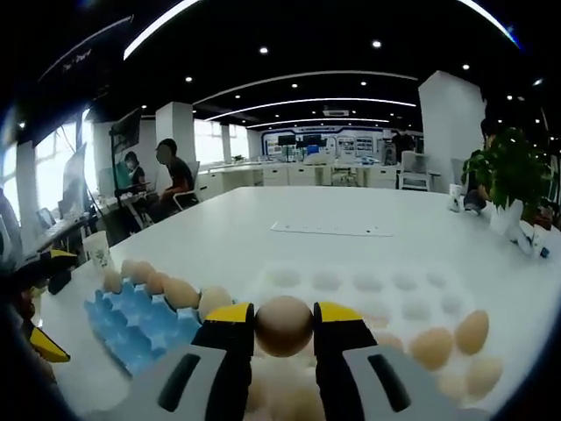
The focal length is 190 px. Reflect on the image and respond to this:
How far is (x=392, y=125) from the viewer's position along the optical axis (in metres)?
5.21

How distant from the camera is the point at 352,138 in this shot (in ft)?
19.04

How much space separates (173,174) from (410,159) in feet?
11.13

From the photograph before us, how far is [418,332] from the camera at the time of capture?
114 millimetres

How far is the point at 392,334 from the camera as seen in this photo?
12.4cm

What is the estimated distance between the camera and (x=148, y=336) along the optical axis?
12.4cm

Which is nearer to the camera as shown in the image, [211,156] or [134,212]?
[134,212]

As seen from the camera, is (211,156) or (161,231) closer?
(161,231)

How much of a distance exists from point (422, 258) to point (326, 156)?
110.05 inches

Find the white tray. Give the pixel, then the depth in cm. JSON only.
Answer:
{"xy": [386, 294], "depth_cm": 17.9}

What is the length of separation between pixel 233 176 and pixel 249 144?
3.62m

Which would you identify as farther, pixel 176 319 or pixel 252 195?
pixel 252 195

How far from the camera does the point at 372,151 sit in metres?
5.76

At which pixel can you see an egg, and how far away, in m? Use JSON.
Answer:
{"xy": [284, 324], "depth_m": 0.092}

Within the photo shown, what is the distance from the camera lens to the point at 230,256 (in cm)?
35.7

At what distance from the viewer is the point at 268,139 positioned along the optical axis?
21.235 ft

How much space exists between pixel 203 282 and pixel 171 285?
10.0cm

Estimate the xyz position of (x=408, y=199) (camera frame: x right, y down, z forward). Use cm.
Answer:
(52.6, -7.6, 65.3)

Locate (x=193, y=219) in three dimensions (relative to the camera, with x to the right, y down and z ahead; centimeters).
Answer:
(-31.7, 0.8, 59.7)
